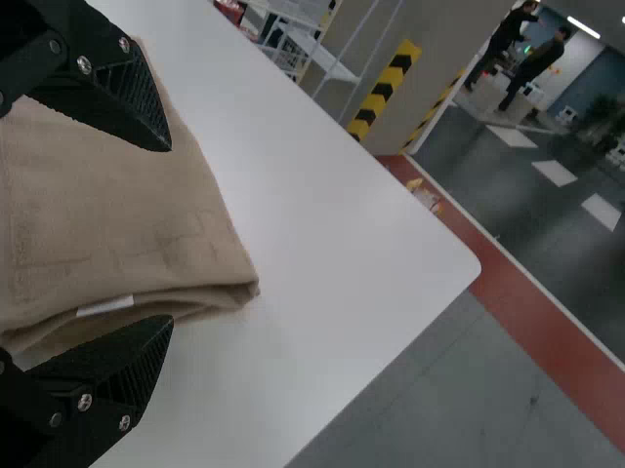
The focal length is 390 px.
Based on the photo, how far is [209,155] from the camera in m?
0.442

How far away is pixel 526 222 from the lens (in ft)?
12.140

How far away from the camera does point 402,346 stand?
375mm

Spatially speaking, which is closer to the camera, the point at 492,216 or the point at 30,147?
the point at 30,147

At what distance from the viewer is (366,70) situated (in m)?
2.319

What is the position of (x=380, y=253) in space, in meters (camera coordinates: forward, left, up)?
(0.470, -0.077, -0.027)

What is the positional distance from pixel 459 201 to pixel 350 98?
1.361 m

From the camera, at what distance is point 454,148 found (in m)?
4.264

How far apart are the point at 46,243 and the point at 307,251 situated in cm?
23.0

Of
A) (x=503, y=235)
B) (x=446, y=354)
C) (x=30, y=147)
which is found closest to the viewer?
(x=30, y=147)

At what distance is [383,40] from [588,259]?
3184 millimetres

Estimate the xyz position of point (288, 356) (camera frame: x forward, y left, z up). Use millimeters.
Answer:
(304, 22, -99)

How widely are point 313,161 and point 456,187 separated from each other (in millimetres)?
3109

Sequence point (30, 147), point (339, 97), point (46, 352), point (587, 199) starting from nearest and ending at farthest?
point (46, 352)
point (30, 147)
point (339, 97)
point (587, 199)

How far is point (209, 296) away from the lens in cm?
28.8

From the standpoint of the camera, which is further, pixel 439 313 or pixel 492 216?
pixel 492 216

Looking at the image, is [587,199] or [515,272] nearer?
[515,272]

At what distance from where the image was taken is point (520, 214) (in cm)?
375.2

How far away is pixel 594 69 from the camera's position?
8919mm

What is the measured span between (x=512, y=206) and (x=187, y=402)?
4.163m

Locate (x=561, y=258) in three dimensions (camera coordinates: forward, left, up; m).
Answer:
(3.452, -2.207, -0.247)

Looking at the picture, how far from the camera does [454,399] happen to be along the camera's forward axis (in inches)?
62.62

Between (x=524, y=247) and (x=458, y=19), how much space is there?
193.3cm
